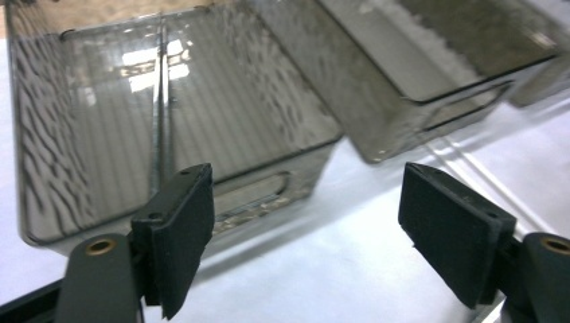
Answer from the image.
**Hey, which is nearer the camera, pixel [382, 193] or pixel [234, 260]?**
Pixel [234, 260].

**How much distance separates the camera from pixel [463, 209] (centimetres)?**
Approximately 7.3 cm.

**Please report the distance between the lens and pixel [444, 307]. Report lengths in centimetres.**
Approximately 19.1 cm.

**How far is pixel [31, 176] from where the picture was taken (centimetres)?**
Approximately 13.5 cm.

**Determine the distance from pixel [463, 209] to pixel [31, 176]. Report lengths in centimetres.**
Approximately 17.4 cm.

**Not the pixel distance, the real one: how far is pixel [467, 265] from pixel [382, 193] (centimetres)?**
Approximately 16.1 cm.

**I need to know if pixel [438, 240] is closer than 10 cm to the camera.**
Yes.

